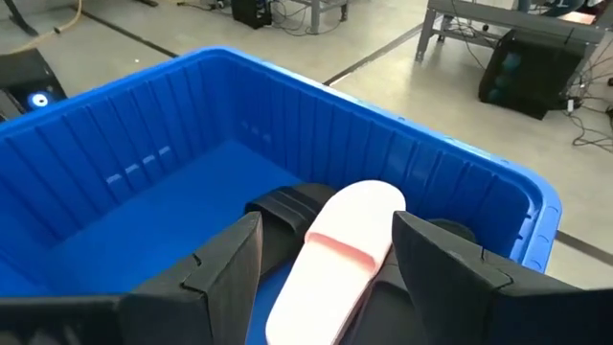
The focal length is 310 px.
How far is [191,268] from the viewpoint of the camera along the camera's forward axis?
65mm

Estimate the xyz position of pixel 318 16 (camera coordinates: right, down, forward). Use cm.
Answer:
(14.5, -169.1, 338.5)

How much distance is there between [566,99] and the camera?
228.6 cm

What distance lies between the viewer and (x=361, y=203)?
0.41 meters

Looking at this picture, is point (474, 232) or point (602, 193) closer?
point (474, 232)

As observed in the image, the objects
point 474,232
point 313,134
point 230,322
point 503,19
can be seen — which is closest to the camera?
point 230,322

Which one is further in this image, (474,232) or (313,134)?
(313,134)

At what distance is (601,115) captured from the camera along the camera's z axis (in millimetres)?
2306

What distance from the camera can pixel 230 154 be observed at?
2.141 ft

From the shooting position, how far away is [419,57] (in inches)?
116.74

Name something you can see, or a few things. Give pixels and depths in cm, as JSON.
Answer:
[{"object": "pink slide", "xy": [341, 250], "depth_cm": 37.5}]

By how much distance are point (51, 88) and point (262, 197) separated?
194.8 centimetres

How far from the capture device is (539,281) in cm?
6.1

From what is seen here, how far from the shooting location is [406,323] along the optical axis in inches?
12.91

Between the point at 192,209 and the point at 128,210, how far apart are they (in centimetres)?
11.0

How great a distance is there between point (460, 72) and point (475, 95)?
0.39 metres

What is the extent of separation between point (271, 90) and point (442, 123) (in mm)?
1997

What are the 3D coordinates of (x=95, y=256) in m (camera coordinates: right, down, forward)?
(-0.324, 0.130, 0.477)
